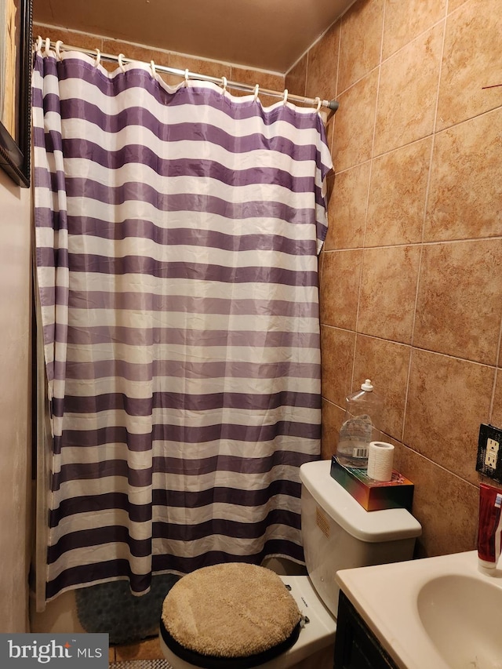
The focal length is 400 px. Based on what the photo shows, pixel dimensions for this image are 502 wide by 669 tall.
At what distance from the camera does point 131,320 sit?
55.8 inches

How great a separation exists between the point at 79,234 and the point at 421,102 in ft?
3.75

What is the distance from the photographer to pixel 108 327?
4.78 ft

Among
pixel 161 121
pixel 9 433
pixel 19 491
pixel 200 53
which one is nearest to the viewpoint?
pixel 9 433

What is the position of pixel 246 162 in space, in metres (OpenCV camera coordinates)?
(-0.02, -0.65, 1.54)

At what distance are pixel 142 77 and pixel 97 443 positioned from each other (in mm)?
1283

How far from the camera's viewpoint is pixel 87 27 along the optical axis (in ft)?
5.42

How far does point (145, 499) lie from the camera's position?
1468 millimetres

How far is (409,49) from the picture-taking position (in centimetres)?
121

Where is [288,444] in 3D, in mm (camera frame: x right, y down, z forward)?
(155, 456, 1681)

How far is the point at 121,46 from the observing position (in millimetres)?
1733

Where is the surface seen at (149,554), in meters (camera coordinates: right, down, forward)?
(-0.38, 0.82, 1.50)

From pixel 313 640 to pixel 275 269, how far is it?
3.89 ft

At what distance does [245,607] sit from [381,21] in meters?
1.85

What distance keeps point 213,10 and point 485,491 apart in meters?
1.79

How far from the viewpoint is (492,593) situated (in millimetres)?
815

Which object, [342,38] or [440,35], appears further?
[342,38]

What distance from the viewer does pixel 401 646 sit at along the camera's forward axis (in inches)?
26.0

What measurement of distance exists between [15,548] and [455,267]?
1.41 metres

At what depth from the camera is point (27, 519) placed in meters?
1.35

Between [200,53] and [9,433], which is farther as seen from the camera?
[200,53]

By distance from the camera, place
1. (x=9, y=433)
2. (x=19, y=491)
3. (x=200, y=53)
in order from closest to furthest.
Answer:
(x=9, y=433), (x=19, y=491), (x=200, y=53)
